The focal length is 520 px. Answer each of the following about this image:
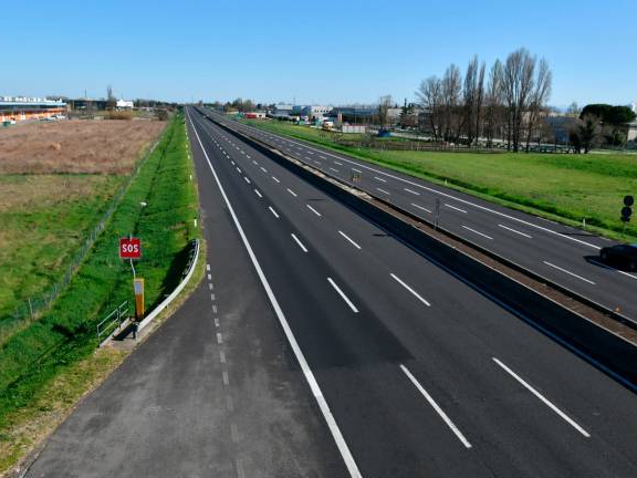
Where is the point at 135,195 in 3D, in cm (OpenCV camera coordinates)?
(-1674, -401, 4842)

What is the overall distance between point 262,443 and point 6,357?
37.3 ft

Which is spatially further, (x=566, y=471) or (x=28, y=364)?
(x=28, y=364)

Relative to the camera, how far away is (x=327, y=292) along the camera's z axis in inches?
844

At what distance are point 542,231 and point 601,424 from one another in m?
24.9

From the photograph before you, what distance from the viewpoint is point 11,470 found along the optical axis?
10.7m

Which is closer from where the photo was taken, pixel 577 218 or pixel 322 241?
pixel 322 241

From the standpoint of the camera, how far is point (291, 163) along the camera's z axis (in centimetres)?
6333

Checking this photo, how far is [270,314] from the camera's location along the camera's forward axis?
1914cm

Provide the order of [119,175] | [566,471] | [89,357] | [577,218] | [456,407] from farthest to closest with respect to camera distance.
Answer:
[119,175] → [577,218] → [89,357] → [456,407] → [566,471]

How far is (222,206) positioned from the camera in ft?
132

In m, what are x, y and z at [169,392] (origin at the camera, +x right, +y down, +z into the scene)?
(-3.91, 4.04, 13.87)

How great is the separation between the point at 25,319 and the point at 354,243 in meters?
16.3

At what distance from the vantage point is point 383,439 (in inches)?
455

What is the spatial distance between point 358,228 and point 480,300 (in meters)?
14.2

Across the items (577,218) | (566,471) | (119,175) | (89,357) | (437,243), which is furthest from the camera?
(119,175)

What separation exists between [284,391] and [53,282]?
16.8 metres

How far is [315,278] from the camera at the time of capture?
23284 mm

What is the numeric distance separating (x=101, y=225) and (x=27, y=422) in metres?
24.7

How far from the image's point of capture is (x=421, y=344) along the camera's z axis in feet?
54.1

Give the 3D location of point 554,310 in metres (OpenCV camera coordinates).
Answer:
(8.18, 2.47, 17.55)

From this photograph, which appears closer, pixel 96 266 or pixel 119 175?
pixel 96 266

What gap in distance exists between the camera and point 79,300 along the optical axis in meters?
23.2
